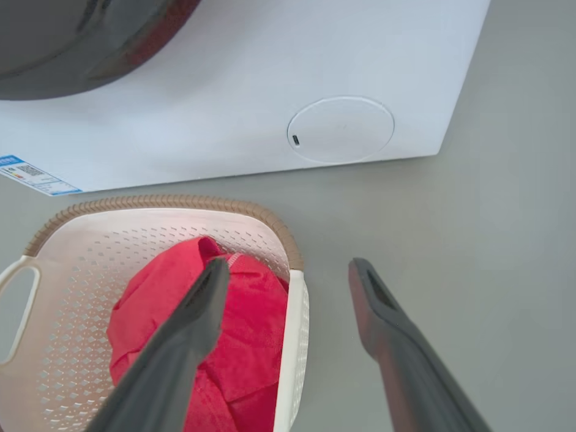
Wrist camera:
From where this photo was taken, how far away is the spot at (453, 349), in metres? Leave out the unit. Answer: 0.285
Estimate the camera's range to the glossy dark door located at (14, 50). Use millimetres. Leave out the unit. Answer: 201
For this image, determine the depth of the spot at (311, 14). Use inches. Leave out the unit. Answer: 8.6
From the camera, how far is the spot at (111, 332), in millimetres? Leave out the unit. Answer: 306
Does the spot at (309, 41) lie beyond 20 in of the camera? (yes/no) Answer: no
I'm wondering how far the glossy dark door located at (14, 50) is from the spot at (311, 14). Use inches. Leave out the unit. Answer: 8.0
